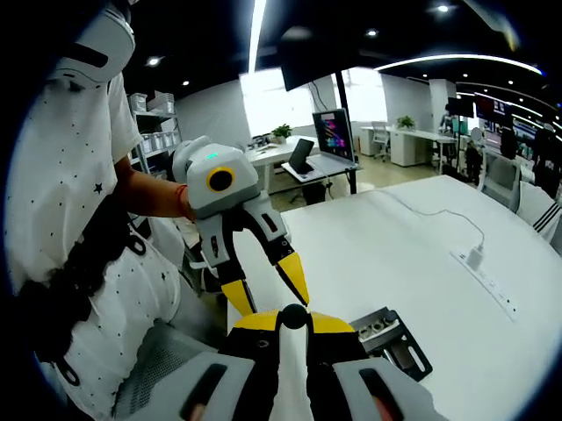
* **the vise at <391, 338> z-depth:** 0.21 meters
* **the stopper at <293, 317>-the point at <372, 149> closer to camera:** The stopper at <293, 317>
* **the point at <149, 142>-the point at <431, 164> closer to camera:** The point at <149, 142>
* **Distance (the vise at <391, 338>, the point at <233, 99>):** 4.60 meters
